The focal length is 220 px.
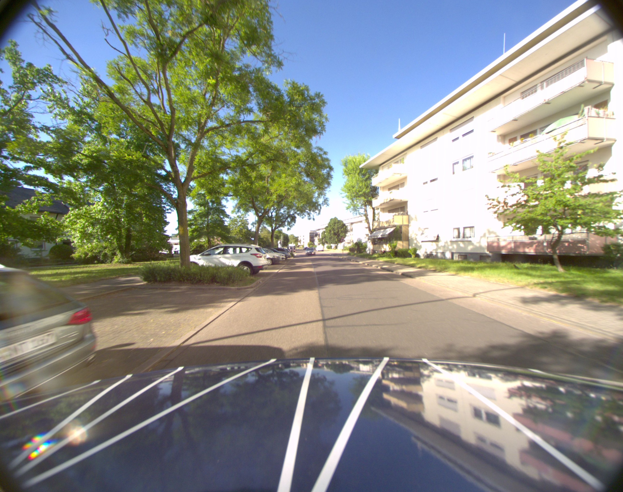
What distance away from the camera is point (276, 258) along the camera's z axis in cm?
1893

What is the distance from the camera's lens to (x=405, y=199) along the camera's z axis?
76.8 ft

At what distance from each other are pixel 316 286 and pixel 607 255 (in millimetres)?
13109

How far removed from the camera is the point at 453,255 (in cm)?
1869

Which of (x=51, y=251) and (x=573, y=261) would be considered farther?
(x=51, y=251)

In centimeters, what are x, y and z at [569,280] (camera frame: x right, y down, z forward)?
(911, 115, 777)

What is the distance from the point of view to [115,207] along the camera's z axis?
17.6 metres

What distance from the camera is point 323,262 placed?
21.2 m

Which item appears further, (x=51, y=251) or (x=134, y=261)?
(x=51, y=251)

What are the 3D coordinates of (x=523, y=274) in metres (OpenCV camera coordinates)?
(8.82, 1.07, 9.14)

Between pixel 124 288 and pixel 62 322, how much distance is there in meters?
7.63

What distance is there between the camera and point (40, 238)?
13.4m

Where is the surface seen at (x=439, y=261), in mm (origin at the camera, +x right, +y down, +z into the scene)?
(10174, 998, 17540)

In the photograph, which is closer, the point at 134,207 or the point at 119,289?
the point at 119,289

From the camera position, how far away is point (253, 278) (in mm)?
11773

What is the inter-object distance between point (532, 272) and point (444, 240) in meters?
9.87

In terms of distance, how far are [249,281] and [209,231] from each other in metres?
25.8

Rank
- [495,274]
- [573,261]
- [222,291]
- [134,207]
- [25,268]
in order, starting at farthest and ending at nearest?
[134,207] > [25,268] > [573,261] > [495,274] > [222,291]

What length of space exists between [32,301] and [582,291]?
1139cm

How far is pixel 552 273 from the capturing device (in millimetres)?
9791

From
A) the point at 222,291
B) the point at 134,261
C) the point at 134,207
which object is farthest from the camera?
the point at 134,261

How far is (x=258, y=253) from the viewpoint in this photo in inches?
442

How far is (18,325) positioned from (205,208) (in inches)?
1270
